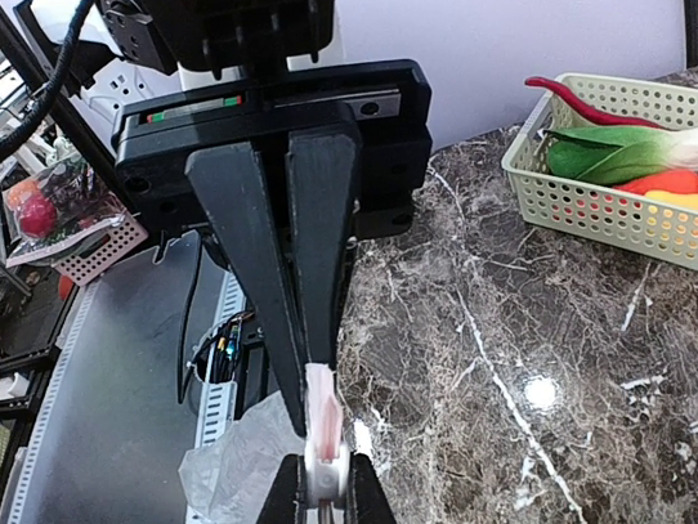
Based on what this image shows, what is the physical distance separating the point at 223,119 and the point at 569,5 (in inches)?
24.75

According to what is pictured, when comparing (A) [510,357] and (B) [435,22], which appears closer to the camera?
(A) [510,357]

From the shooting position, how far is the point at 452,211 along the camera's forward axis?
0.530 meters

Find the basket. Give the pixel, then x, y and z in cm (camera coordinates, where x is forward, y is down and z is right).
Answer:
[595, 216], at (38.9, -4.3, 24.4)

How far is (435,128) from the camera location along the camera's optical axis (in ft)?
2.116

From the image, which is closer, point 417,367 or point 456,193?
point 417,367

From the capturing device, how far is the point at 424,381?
39.6 centimetres

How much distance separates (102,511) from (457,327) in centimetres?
46.4

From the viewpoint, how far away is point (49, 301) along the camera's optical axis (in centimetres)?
253.5

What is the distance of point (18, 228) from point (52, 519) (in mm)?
489

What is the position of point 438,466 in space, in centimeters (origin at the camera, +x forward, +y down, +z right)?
(33.7, 17.0, 7.6)

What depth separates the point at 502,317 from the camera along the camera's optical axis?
407 millimetres

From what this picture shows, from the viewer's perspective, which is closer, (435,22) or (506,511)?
(506,511)

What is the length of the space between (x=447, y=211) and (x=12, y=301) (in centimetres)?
364.7

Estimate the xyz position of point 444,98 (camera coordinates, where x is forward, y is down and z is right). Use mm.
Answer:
(612, -240, 144)

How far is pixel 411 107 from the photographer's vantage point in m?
0.134

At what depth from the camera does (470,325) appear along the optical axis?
416 millimetres

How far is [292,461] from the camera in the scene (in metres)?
0.087
